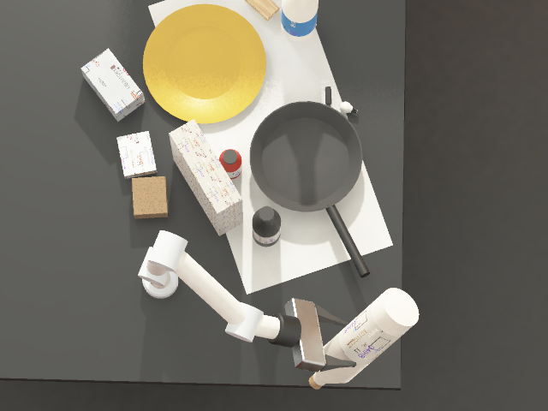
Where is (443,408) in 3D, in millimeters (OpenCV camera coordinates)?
(412, 496, 5375)

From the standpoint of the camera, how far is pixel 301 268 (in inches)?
183.80

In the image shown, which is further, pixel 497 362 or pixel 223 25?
pixel 497 362

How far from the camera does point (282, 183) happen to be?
4698 millimetres

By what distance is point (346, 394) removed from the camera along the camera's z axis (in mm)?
5379

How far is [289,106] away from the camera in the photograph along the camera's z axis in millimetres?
4691

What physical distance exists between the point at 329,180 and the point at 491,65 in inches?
38.70

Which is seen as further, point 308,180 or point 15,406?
point 15,406

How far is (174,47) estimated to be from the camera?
4751 millimetres

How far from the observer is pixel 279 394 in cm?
537.8

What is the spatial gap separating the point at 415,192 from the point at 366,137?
77.4cm

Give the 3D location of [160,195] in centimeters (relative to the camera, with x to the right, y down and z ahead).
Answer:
(-23.9, -2.1, 465.0)

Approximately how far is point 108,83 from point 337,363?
79.1 cm

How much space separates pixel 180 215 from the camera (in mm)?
4688

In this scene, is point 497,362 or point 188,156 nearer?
point 188,156

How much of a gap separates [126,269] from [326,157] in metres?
0.49

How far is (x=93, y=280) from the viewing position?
183.52 inches
